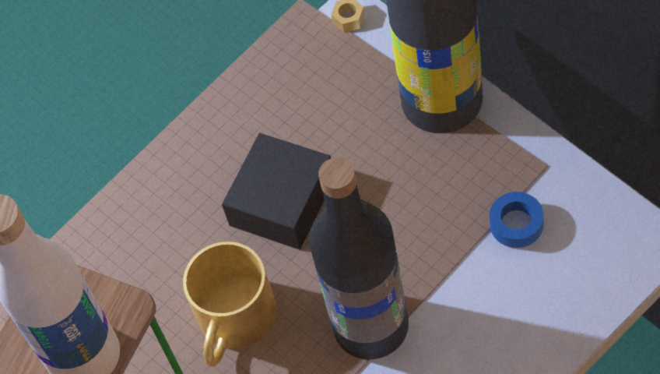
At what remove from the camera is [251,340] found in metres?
1.582

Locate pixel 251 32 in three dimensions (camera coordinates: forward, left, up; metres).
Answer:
(2.573, 0.128, 0.251)

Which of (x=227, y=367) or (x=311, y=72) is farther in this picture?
(x=311, y=72)

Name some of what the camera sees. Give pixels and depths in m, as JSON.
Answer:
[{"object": "bottle", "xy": [357, 267], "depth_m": 1.400}]

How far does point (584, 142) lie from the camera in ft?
6.558

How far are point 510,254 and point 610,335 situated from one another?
13.2cm

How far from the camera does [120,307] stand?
4.179 ft

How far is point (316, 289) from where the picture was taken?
161.0 centimetres

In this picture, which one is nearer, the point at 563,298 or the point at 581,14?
the point at 563,298

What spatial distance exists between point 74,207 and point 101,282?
3.869ft

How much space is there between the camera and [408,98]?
1651mm

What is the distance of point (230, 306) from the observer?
5.275 ft

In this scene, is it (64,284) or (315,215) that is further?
(315,215)

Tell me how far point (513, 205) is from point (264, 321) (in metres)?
0.281

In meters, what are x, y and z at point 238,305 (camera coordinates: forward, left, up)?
(1.608, 0.093, -0.119)

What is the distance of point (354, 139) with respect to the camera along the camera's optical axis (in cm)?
169.4

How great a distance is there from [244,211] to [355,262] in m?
0.244

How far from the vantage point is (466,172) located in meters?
1.657
